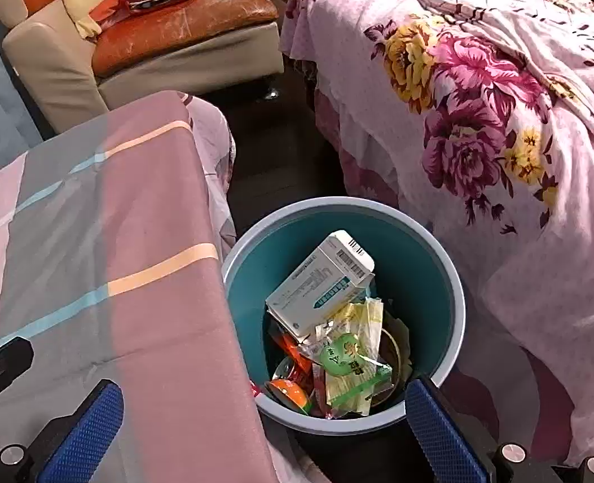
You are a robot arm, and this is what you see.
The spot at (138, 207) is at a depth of 32 cm.
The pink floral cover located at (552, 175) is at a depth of 23 cm.
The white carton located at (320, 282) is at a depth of 38 cm.
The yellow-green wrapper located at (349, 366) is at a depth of 34 cm.
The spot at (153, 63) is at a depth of 96 cm.
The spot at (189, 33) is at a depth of 94 cm.
